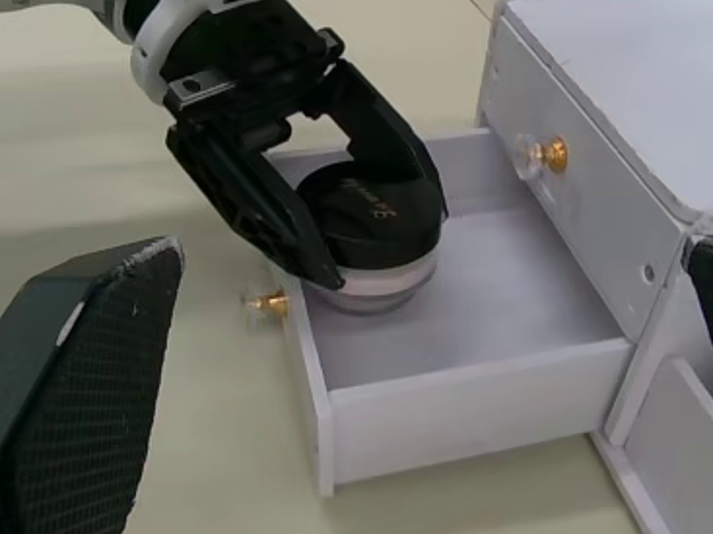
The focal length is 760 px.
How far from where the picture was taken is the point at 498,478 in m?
0.291

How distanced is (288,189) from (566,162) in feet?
0.345

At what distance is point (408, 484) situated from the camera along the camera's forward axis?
286mm

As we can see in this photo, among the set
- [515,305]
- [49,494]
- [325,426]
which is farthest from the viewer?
[515,305]

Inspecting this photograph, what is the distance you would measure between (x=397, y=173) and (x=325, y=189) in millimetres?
28

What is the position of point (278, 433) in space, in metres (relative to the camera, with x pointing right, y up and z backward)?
(-0.029, -0.062, -0.297)

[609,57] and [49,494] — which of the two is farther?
[609,57]

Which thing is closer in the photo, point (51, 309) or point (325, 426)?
point (51, 309)

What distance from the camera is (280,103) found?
0.920ft

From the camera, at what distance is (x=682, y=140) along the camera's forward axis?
0.248 metres

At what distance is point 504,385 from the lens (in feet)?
0.852

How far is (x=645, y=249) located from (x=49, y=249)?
0.264 meters

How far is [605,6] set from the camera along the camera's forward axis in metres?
0.327

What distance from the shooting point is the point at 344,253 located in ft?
0.890

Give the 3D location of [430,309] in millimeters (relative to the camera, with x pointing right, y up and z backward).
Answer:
(32, -18, -340)

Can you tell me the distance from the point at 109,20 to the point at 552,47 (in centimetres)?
17.9

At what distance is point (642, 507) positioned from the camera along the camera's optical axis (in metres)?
0.270

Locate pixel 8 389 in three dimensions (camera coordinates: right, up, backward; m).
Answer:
(-0.028, -0.010, -0.064)

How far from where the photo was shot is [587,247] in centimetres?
27.6

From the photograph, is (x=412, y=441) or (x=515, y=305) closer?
(x=412, y=441)

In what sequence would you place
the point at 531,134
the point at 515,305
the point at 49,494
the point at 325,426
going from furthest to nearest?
the point at 515,305, the point at 531,134, the point at 325,426, the point at 49,494

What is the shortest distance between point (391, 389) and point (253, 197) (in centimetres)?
7.7
